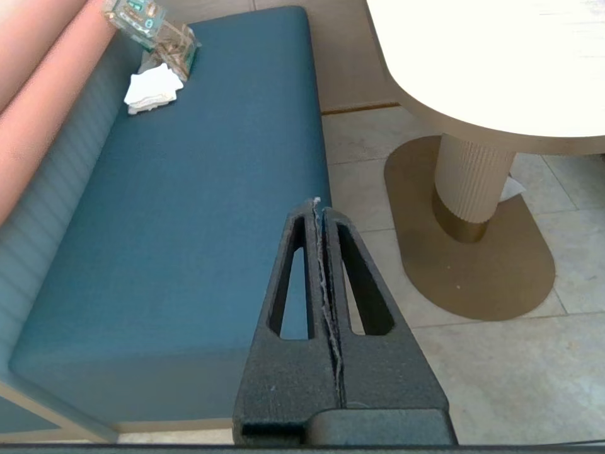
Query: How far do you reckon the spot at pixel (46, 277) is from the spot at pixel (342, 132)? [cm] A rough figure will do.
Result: About 118 centimetres
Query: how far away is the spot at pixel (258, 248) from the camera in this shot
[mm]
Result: About 693 millimetres
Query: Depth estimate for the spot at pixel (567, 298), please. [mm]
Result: About 1084 millimetres
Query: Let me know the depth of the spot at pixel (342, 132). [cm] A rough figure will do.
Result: About 161 centimetres
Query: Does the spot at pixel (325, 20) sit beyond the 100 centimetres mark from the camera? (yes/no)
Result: Yes
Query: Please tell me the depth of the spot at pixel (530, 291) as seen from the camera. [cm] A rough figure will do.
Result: About 109 centimetres
